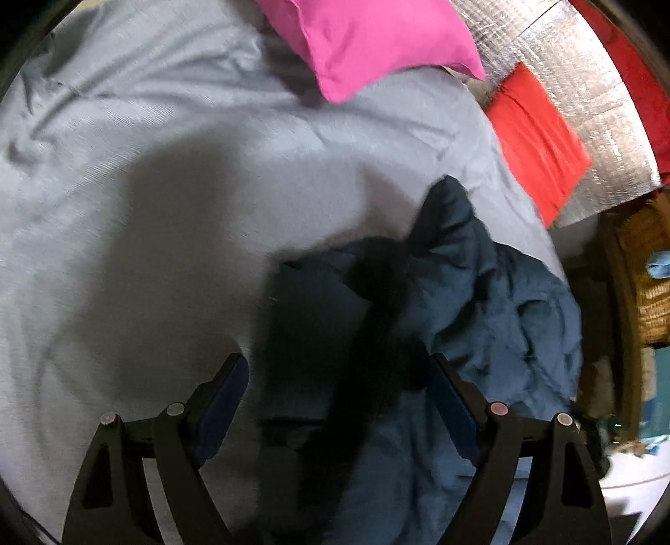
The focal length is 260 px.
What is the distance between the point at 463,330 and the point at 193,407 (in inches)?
5.20

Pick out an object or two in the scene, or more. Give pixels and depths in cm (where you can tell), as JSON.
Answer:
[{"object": "wicker basket", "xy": [653, 294]}, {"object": "dark blue garment", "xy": [482, 302], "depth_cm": 13.5}, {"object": "pink pillow", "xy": [369, 42]}, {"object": "grey bed sheet", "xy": [126, 168]}, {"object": "silver foil mat", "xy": [586, 105]}]

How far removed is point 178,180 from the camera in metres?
0.11

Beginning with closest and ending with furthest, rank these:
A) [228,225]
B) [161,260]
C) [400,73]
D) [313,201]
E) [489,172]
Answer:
[161,260]
[228,225]
[313,201]
[400,73]
[489,172]

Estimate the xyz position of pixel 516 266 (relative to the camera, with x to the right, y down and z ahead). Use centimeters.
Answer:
(13.9, -1.6, 16.0)

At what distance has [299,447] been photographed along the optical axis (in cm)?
9.6

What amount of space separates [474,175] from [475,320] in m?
0.27

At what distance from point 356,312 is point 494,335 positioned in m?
0.10

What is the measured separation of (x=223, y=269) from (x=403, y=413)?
105mm

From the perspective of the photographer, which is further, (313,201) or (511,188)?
(511,188)

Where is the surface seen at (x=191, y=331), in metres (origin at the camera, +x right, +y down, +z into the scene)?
(-0.064, 0.020, 0.100)

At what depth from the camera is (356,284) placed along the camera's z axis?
0.431 ft

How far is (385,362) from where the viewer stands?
0.10 metres

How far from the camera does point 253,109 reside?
0.14m

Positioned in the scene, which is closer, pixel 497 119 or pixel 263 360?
pixel 263 360

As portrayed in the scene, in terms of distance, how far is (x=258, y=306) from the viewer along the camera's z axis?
12.0cm

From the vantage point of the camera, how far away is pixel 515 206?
364 mm

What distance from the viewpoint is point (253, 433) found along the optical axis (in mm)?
101
